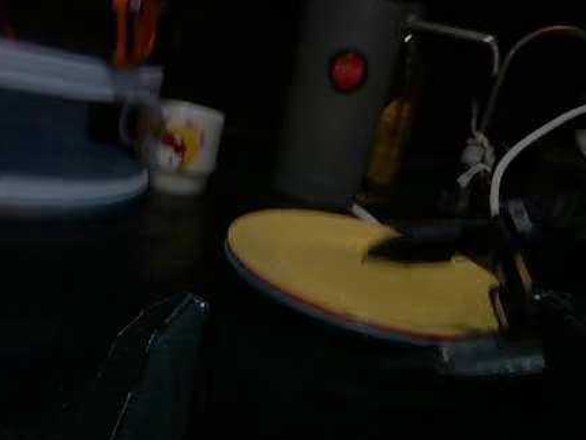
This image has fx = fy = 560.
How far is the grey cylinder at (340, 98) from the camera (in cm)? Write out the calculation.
True size ≈ 11.2 cm
Edge pixels: (291, 89), (383, 106)
Apparent size = √((383 − 291)² + (106 − 89)²) = 94 px
Depth = focal length × true size ÷ apparent size = 560 × 11.2 ÷ 94 = 66.7 cm
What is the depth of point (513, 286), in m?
0.31
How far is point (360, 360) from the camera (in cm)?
31.9
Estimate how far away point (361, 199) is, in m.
0.78
